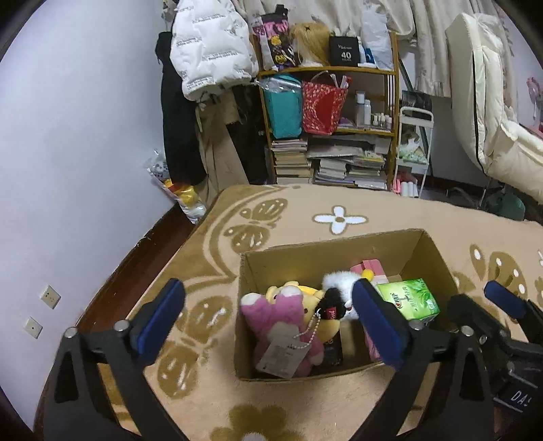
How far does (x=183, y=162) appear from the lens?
950mm

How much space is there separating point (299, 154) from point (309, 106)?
0.918 ft

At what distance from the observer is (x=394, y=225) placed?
388 millimetres

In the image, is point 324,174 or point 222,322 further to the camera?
point 324,174

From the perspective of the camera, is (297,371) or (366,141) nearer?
(297,371)

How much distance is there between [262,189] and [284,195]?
3.31 inches

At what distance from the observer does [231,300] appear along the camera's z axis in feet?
1.050

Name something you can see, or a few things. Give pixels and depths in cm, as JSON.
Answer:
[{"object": "paper tag", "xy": [281, 356], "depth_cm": 18.2}, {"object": "green tissue pack", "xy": [407, 299], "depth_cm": 17.2}, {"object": "open cardboard box", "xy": [343, 246], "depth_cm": 23.9}, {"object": "cluttered shelf", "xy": [326, 129], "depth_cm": 89.9}, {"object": "beige patterned carpet", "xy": [305, 210], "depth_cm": 47.1}]

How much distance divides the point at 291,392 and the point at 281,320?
12.0 centimetres

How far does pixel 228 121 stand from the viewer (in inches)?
38.65

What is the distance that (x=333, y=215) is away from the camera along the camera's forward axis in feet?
1.452

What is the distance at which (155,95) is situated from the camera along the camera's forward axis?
898 mm

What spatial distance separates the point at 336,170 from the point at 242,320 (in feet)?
3.470

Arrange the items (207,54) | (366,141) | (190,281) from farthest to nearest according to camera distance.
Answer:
(366,141)
(207,54)
(190,281)

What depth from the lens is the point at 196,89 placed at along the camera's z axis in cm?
61.1

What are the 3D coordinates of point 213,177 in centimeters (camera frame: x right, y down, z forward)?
(-30.4, -24.5, 111.4)

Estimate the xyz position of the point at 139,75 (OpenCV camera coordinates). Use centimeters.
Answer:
(-69.5, -79.1, 76.1)

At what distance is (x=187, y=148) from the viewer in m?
0.919
